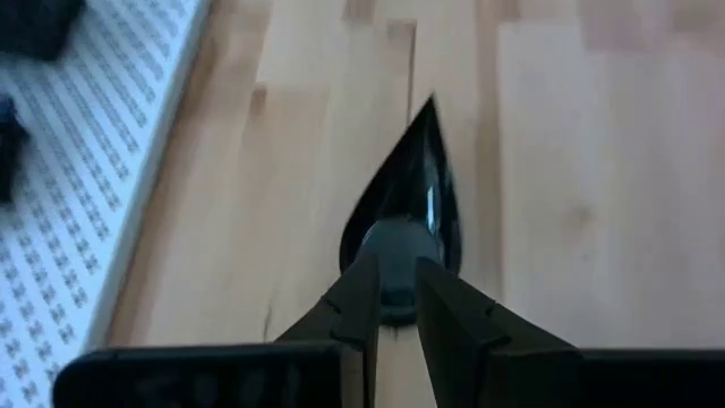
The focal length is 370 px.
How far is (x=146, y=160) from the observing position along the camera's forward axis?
187 millimetres

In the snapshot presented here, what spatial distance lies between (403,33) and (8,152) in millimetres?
222

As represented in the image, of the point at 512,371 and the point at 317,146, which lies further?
the point at 317,146

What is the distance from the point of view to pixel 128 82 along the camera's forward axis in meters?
0.208

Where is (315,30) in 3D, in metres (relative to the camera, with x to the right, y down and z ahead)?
(-0.029, -0.102, 0.210)

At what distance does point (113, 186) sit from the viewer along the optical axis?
0.186 metres

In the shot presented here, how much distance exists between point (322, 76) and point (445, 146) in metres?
0.082

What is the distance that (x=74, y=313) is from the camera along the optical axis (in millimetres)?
166

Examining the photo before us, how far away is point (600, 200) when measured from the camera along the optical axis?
161mm

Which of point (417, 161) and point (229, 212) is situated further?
point (229, 212)

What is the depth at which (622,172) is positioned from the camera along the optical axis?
164 millimetres

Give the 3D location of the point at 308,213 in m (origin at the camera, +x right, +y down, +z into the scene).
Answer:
(-0.027, 0.003, 0.173)

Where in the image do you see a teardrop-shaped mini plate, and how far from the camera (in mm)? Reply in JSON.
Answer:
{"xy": [404, 210], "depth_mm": 152}

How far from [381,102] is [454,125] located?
3.9cm

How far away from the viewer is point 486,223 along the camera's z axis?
0.533 ft

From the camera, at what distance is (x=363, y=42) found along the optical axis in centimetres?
20.3

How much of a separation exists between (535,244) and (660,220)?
0.054 meters

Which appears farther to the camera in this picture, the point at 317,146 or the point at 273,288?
the point at 317,146
